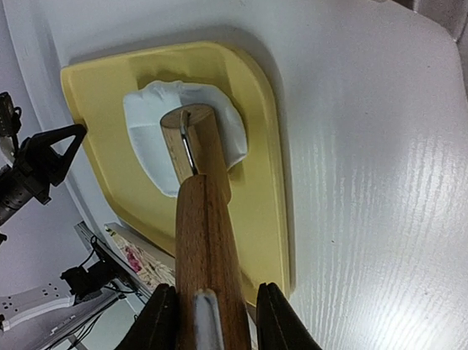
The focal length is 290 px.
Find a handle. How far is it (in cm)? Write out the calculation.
Pixel: (207, 257)
Opposite edges: (176, 264), (238, 261)
Span in pixels = √((238 - 176)² + (264 - 261)²) = 62 px
Physical span ≈ 2.2 cm
Depth = focal length · physical span / span in pixels = 290 · 2.2 / 62 = 10.3 cm
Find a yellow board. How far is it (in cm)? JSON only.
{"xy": [96, 85], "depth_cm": 27.6}
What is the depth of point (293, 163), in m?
0.15
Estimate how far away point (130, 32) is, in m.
0.20
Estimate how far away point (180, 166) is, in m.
0.15
